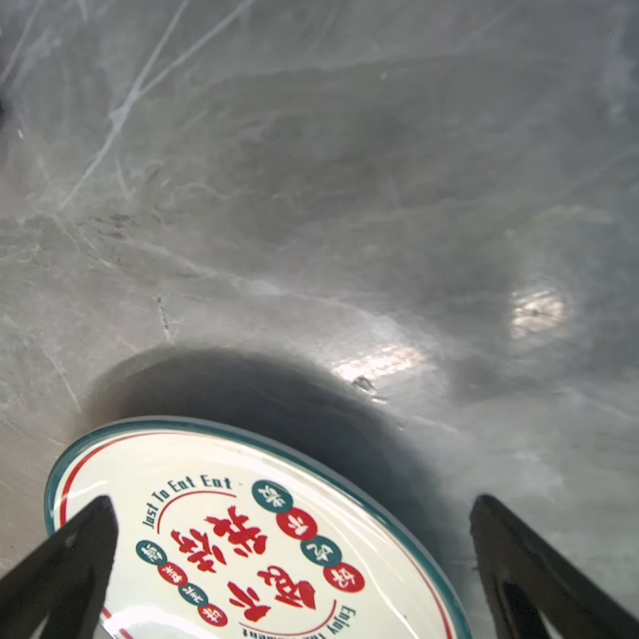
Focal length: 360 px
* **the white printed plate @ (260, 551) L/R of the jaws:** left
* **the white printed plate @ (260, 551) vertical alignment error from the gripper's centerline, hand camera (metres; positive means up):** -0.086
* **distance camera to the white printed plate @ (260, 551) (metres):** 0.174
